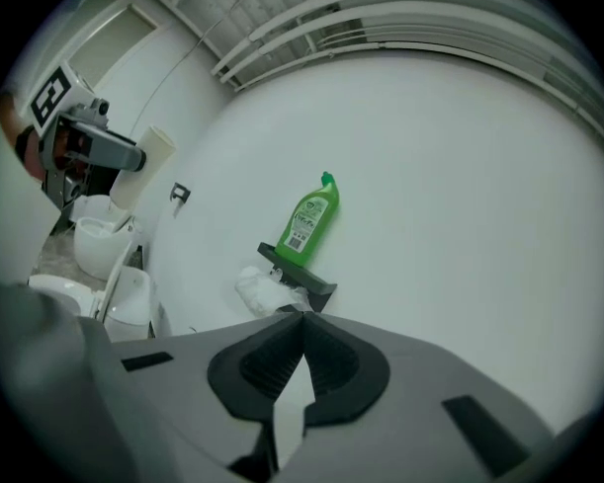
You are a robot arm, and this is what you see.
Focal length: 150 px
Which is the more distant of point (389,254) and point (197,324)?
Answer: Point (197,324) is deeper.
Tell me the distance from the viewpoint to the holder seen at (298,269).
Answer: The holder seen at (298,269) sits about 10.3 inches away.
What's the camera's distance to the paper seen at (264,288)?
Answer: The paper seen at (264,288) sits about 10.4 inches away.
